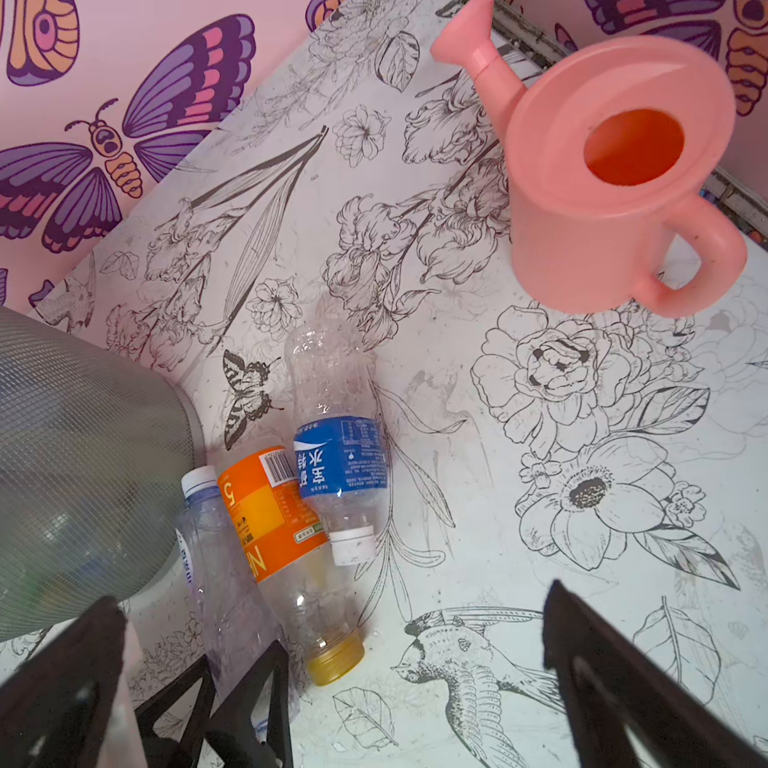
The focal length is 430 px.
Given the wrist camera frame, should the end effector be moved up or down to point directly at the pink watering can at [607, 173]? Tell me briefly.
Move up in the image.

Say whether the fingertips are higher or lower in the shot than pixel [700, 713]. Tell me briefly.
In the shot, the fingertips appear higher than pixel [700, 713].

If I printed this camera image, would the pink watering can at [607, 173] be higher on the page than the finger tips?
Yes.

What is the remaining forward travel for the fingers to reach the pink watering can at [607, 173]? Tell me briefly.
Something like 17.9 centimeters.

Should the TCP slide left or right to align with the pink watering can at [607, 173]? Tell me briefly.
Right, no doubt.

